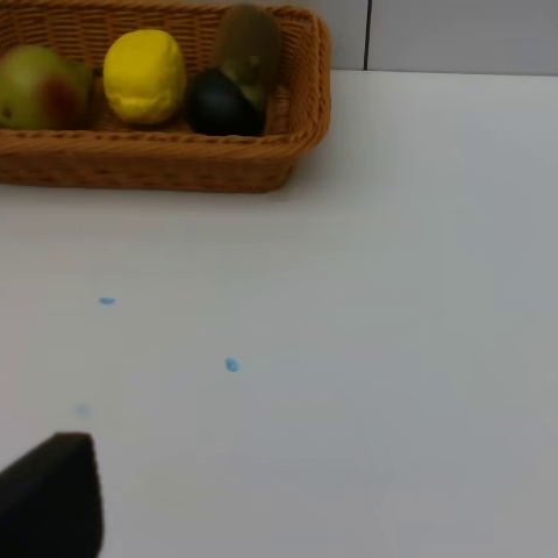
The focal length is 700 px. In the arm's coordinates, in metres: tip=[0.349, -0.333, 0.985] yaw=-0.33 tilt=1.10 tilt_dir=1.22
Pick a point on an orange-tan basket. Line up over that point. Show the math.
Orange-tan basket: pixel (106, 156)
Spot straight below the gripper: below the picture
Offset right in the picture ≈ -0.161 m
Offset up in the picture ≈ 0.333 m
Picture right, in the arm's axes = (cos(yaw), sin(yaw)) = (cos(-0.33), sin(-0.33)) = (0.946, -0.324)
Picture up, in the arm's axes = (-sin(yaw), cos(yaw)) = (0.324, 0.946)
Move = offset right × picture right + offset up × picture up = -0.161 × (0.946, -0.324) + 0.333 × (0.324, 0.946) = (-0.044, 0.367) m
Goal = tip + move = (0.349, -0.333) + (-0.044, 0.367) = (0.305, 0.034) m
Length of the move = √((-0.044)² + 0.367²) = 0.370 m
Already lined up (within 0.02 m)? 0.370 ≥ 0.02, so no
